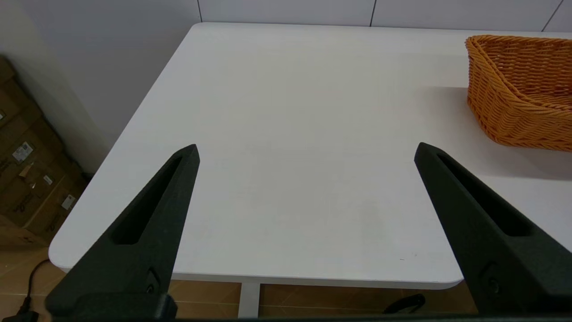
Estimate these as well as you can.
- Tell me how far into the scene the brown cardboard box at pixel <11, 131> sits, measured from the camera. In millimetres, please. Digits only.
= 878
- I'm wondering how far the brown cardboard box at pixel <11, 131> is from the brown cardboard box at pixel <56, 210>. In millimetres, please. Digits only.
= 345
